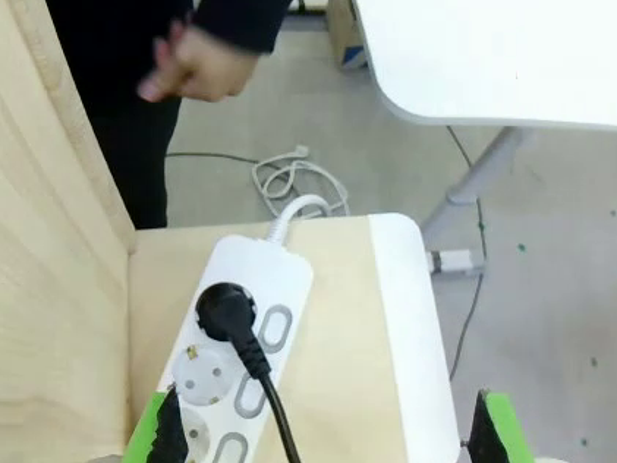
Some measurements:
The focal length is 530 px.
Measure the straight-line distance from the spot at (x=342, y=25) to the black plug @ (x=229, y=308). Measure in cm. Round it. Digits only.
148
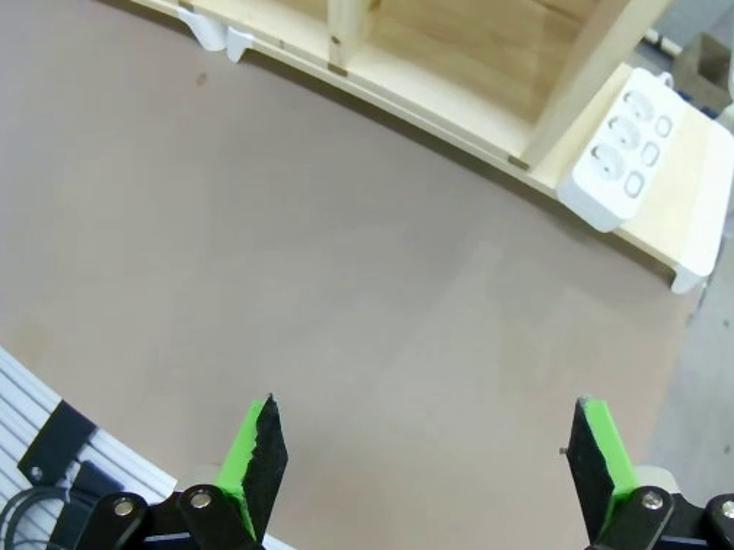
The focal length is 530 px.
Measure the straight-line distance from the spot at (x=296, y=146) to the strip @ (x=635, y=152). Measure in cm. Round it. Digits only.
33
